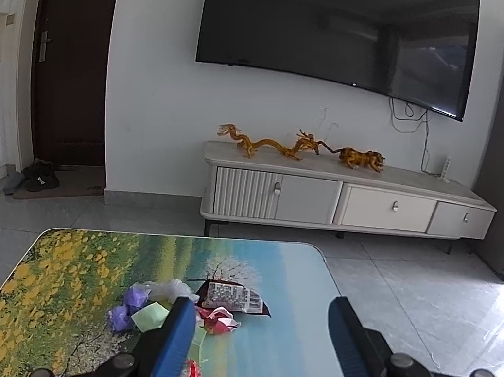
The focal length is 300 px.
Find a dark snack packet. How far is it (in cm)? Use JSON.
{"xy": [235, 296], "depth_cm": 41.5}
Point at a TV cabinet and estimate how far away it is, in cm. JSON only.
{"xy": [339, 199], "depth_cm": 140.9}
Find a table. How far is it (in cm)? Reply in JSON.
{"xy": [276, 364], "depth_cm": 35.4}
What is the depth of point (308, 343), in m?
0.39
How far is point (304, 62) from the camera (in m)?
1.29
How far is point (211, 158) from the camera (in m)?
1.26
